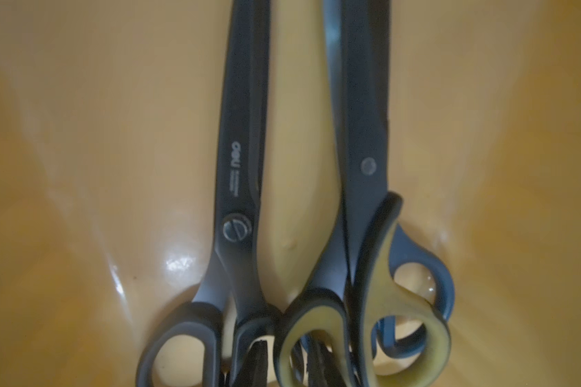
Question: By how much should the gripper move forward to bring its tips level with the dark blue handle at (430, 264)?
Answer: 0.015 m.

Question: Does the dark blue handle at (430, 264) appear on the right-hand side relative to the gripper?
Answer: Yes.

